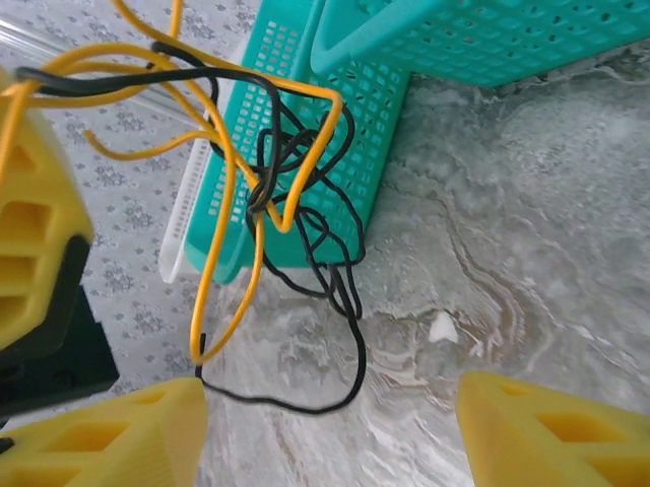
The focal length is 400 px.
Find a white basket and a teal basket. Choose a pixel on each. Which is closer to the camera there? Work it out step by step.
White basket: at (193, 175), depth ≈ 71.5 cm
Teal basket: at (479, 43), depth ≈ 17.8 cm
Depths: 17.8 < 71.5
Closer to the camera: teal basket
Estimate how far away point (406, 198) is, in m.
0.289
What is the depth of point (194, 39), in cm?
62.9
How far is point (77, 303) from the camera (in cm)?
13.9
